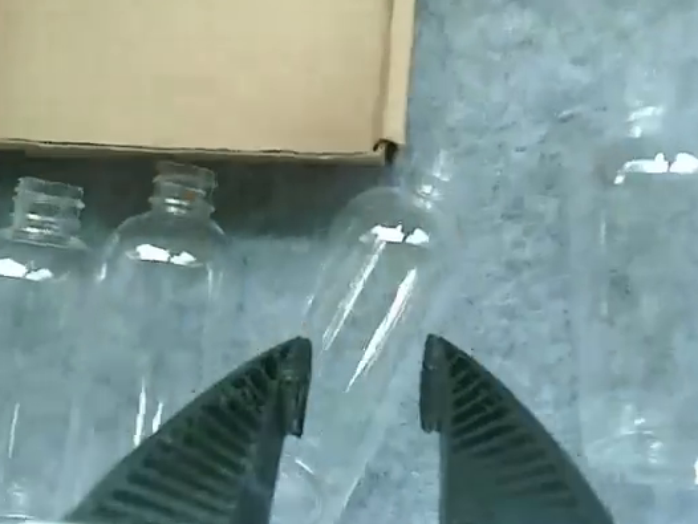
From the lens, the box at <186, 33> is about 8in away.
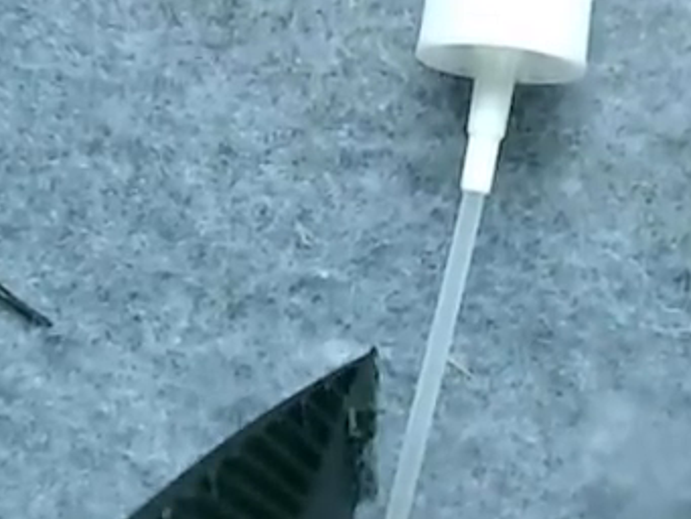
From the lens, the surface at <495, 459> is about 5in away.
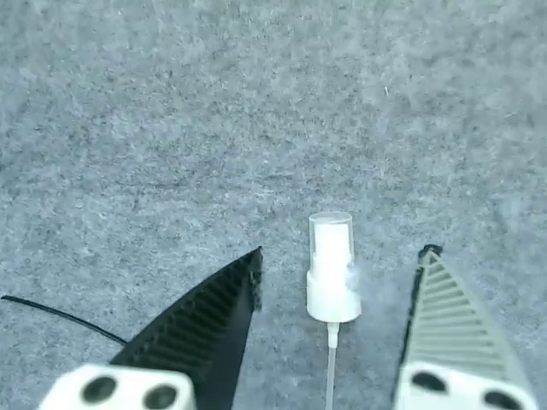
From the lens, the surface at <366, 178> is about 6in away.
